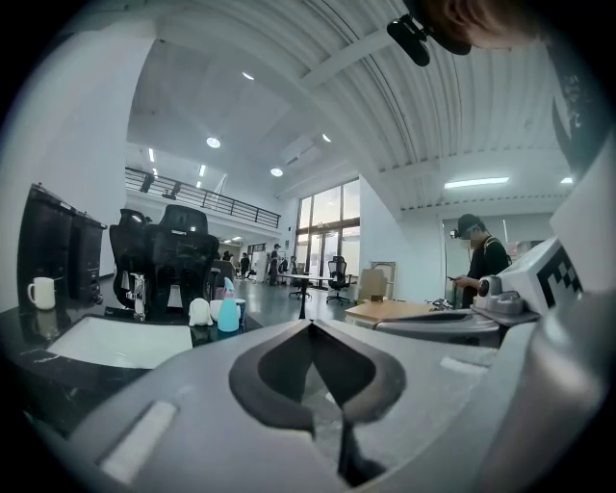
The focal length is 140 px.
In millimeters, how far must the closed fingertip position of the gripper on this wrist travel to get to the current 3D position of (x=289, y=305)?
3070

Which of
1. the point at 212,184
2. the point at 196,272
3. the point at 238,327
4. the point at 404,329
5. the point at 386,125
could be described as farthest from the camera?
the point at 212,184

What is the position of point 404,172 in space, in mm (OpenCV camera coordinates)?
(1550, -1207, 1969)

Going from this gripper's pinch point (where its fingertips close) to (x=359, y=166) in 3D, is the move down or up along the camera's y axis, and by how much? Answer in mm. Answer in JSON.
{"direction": "up", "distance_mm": 1239}

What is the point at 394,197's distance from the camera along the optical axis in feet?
9.35

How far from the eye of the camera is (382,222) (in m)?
3.89

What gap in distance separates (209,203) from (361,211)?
562.4cm

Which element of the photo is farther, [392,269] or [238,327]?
[392,269]

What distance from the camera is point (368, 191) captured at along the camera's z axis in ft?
14.04

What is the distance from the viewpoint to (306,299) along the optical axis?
357.2cm

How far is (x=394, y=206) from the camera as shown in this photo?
3.04m

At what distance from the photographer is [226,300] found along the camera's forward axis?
492mm

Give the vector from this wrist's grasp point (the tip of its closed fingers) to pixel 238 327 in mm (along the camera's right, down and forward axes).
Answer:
(-290, 269, 389)

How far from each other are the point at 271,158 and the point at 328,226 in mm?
3537

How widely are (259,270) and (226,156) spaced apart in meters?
5.02

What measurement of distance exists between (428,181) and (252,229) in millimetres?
6139

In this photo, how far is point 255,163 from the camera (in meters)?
5.51

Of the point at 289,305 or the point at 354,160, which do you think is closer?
the point at 354,160

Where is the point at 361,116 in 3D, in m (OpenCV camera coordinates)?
(0.598, -1.500, 1.290)

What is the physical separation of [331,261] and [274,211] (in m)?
4.55

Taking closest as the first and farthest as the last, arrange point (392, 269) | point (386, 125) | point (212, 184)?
point (386, 125)
point (392, 269)
point (212, 184)

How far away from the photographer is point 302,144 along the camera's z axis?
170.09 inches

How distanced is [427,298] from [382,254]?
1617mm

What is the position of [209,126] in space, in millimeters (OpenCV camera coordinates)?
(-3286, -3953, 3376)

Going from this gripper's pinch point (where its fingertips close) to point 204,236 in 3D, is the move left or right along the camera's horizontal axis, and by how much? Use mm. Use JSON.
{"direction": "left", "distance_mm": 695}

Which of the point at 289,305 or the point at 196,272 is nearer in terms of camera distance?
the point at 196,272

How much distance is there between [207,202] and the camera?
16.076 feet
